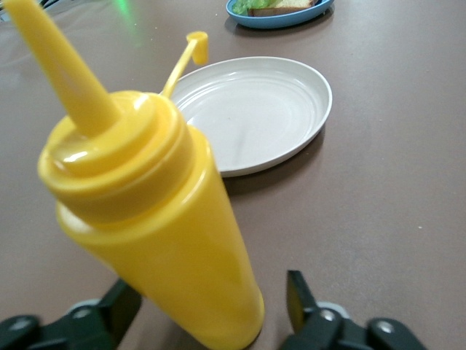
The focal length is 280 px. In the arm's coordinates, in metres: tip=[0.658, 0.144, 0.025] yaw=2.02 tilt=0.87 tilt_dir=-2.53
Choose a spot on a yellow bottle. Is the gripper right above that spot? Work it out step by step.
Yellow bottle: pixel (156, 227)
Going straight down, the gripper lands at: (216, 278)
Gap right in the image ≈ 0.009 m, after correcting for the viewing angle (in raw pixels, the point is left of the landing spot)
Gap up in the image ≈ -0.027 m, after correcting for the viewing angle (in raw pixels, the point is above the landing spot)
Image right, in the arm's axes = (cos(yaw), sin(yaw)) = (cos(2.02), sin(2.02)) = (-0.434, 0.901)
Image up, in the arm's axes = (-sin(yaw), cos(yaw)) = (-0.901, -0.434)
Move = gap right * image right + gap up * image up = 0.009 * (-0.434, 0.901) + (-0.027) * (-0.901, -0.434) = (0.020, 0.020) m
New position = tip + move = (0.658, 0.144) + (0.020, 0.020) = (0.678, 0.164) m
Distance to move = sqrt(0.020^2 + 0.020^2) = 0.028 m
Lined up (within 0.02 m)? 0.028 >= 0.02, so no
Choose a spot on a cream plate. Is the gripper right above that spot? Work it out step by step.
Cream plate: pixel (255, 112)
Going straight down, the gripper lands at: (216, 278)
Gap right in the image ≈ 0.032 m
Gap up in the image ≈ 0.193 m
Image right, in the arm's axes = (cos(yaw), sin(yaw)) = (cos(2.02), sin(2.02)) = (-0.434, 0.901)
Image up, in the arm's axes = (-sin(yaw), cos(yaw)) = (-0.901, -0.434)
Move = gap right * image right + gap up * image up = 0.032 * (-0.434, 0.901) + 0.193 * (-0.901, -0.434) = (-0.188, -0.055) m
New position = tip + move = (0.658, 0.144) + (-0.188, -0.055) = (0.470, 0.089) m
Distance to move = sqrt((-0.188)^2 + (-0.055)^2) = 0.196 m
Lined up (within 0.02 m)? 0.196 >= 0.02, so no
